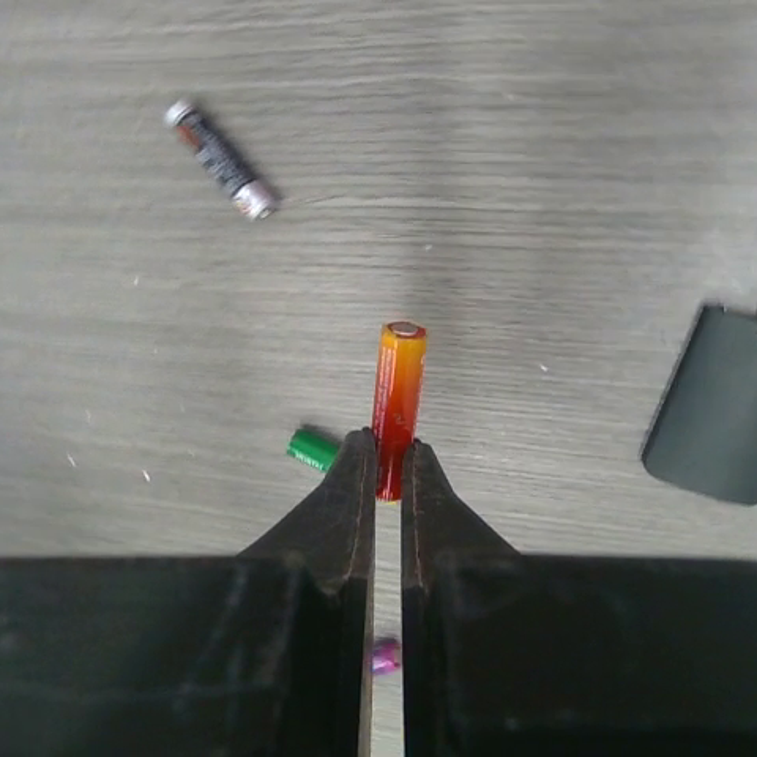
Roughly how far is the red-orange battery @ <402, 339> from the grey battery @ <254, 197> in the actual scene?
3.6 in
So how long's the red-orange battery @ <402, 339>?
1.6 in
Is it the green battery @ <311, 448> or the red-orange battery @ <402, 339> that's farther from the camera?
the green battery
